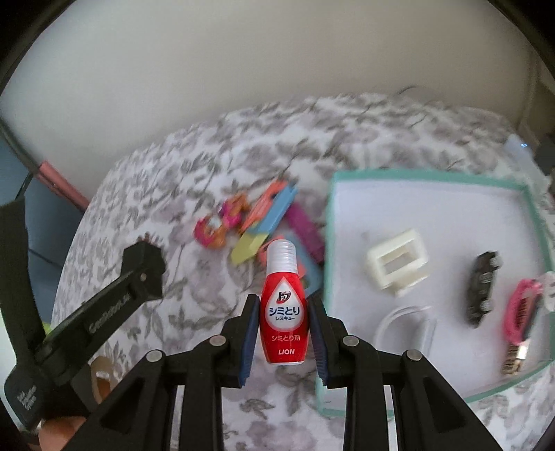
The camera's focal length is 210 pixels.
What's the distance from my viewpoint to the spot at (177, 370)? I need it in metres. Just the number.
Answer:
0.064
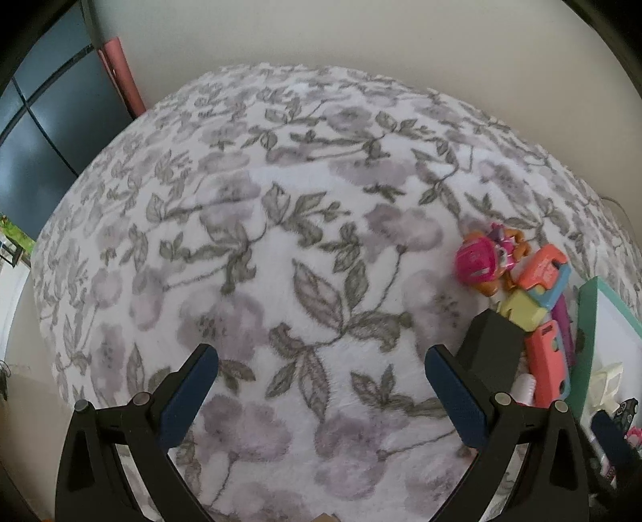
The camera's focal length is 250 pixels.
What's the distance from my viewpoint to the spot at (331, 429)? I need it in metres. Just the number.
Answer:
0.135
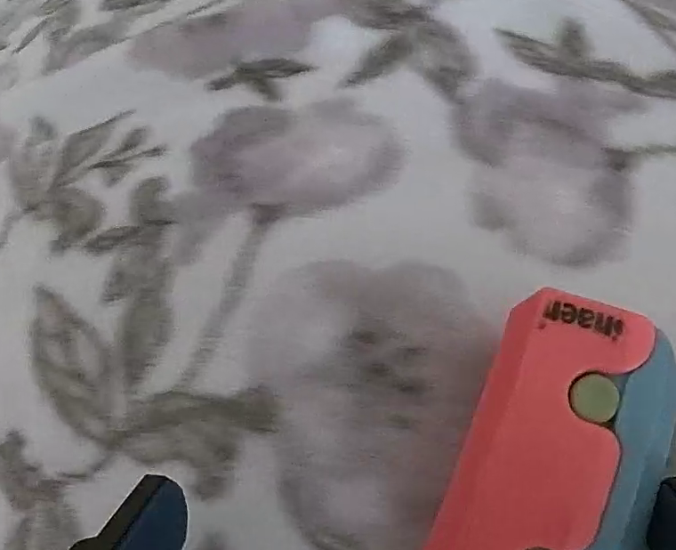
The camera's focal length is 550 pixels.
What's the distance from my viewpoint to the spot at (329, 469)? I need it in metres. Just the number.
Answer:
0.123
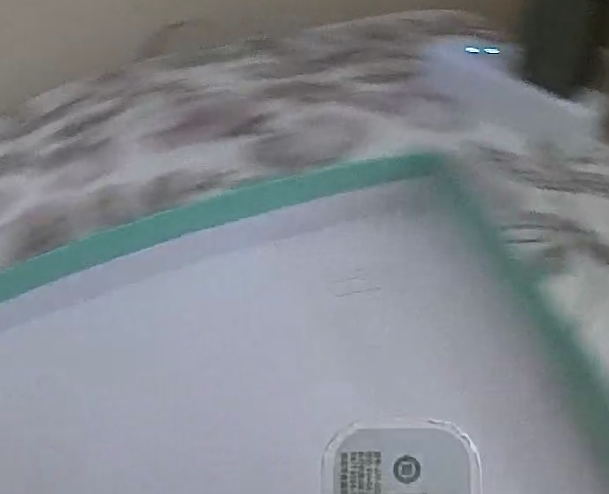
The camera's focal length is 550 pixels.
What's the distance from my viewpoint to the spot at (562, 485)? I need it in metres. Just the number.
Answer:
0.154
